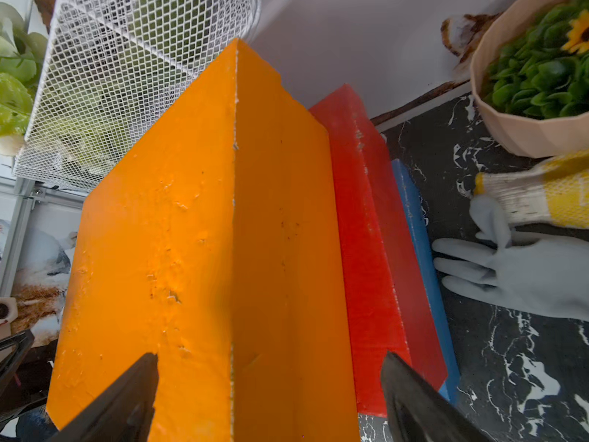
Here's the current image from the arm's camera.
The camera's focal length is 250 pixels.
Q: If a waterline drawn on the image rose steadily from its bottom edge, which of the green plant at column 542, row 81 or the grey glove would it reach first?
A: the grey glove
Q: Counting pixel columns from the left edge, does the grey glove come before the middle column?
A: no
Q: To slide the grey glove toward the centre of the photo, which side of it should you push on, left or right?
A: right
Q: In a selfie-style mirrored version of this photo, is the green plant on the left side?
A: yes
